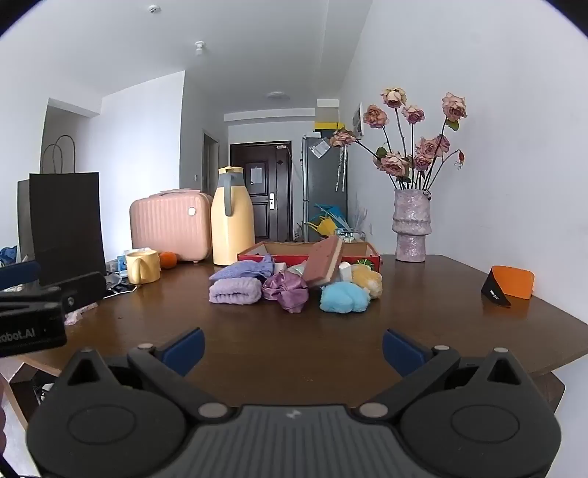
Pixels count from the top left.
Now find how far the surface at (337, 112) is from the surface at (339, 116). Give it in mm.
About 64 mm.
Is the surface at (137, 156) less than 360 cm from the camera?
yes
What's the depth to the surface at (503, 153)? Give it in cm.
Estimated at 54.0 cm.
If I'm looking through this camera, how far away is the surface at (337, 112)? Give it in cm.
Somewhere near 360.8 cm.
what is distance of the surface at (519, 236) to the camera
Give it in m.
Around 0.527 m.
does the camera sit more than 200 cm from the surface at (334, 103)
yes
